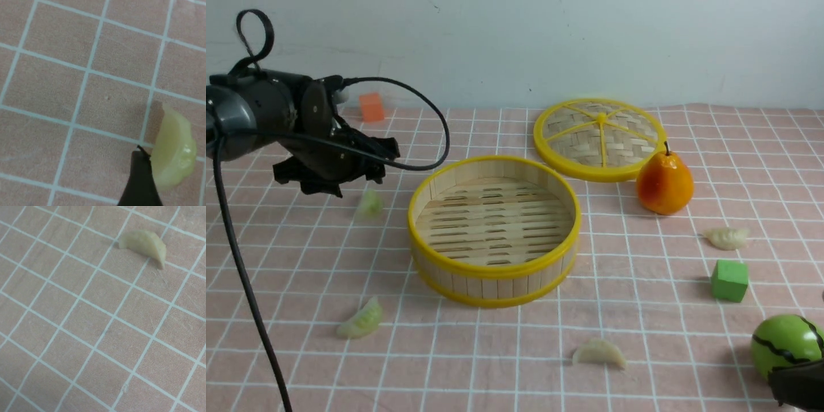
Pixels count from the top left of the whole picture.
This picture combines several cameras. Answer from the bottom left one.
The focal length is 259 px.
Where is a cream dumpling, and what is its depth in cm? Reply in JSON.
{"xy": [143, 244], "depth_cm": 27.6}
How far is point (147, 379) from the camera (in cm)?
25.2
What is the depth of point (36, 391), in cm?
27.5
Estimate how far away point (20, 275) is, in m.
0.33
